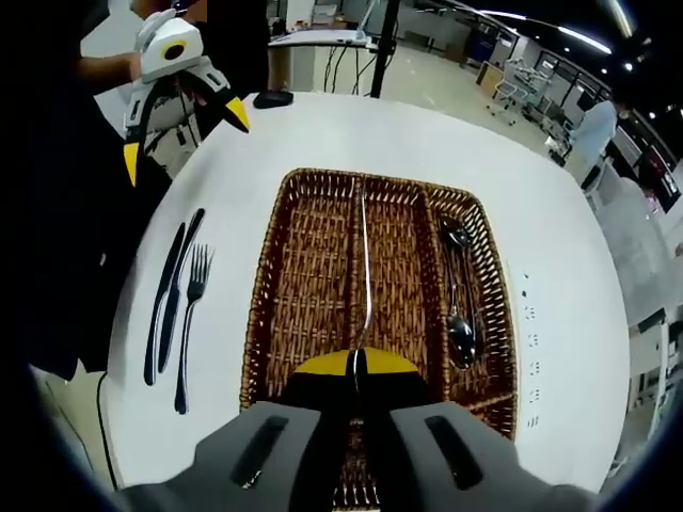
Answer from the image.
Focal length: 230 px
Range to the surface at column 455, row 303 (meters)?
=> roughly 0.238 m
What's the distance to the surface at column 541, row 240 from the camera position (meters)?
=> roughly 0.330 m
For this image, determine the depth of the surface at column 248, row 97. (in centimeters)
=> roughly 46.4 cm
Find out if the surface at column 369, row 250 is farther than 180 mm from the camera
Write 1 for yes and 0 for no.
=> 1
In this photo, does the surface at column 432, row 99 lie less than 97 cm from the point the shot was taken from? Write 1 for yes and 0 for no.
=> 0
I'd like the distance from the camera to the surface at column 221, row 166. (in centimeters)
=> roughly 31.7 cm
